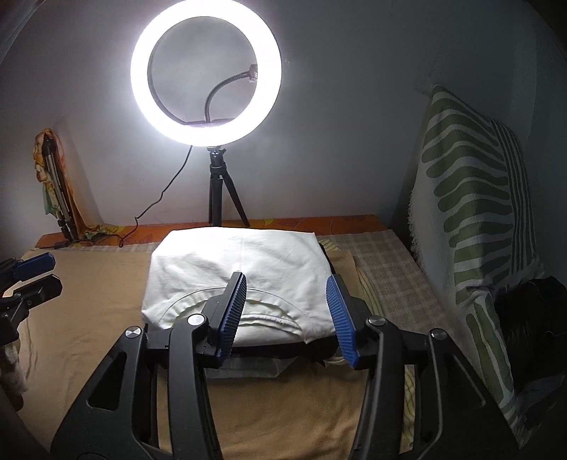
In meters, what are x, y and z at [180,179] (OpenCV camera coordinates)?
(-0.231, -0.099, 0.438)

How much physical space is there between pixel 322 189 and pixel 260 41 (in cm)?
37.1

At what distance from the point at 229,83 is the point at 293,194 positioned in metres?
0.30

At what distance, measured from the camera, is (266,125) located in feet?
1.32

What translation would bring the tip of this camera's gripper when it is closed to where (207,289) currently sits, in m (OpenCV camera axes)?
(-0.100, 0.049, 0.127)

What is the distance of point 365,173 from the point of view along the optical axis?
508 mm

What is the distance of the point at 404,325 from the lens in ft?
1.03

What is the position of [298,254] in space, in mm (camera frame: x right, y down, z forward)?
(20, 47, 322)

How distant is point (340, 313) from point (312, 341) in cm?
17.8

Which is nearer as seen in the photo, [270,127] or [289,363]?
[289,363]

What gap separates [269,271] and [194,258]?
0.11m

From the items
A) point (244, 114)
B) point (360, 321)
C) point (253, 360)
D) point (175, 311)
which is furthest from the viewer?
point (244, 114)

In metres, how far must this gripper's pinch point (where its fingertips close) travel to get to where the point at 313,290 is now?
0.16

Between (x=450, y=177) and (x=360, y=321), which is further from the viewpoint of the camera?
(x=450, y=177)

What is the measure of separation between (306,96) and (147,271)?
0.47m

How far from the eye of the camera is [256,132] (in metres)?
0.41

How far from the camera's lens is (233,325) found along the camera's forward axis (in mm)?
88

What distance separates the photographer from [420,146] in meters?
0.46

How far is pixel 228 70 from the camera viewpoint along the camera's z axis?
0.28 m

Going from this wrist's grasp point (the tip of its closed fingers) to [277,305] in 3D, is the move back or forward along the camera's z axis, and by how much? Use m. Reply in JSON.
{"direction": "forward", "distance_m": 0.128}

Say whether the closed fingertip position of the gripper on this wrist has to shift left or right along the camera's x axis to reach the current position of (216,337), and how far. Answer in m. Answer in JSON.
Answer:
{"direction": "left", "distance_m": 0.027}

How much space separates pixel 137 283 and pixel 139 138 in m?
0.30

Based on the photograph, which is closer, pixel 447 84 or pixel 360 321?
pixel 360 321

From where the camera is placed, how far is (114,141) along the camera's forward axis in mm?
345

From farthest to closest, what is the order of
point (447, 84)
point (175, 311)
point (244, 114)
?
point (447, 84), point (244, 114), point (175, 311)

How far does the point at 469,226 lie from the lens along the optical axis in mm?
345

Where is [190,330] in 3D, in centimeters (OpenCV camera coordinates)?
(-3.6, 4.1, 7.0)
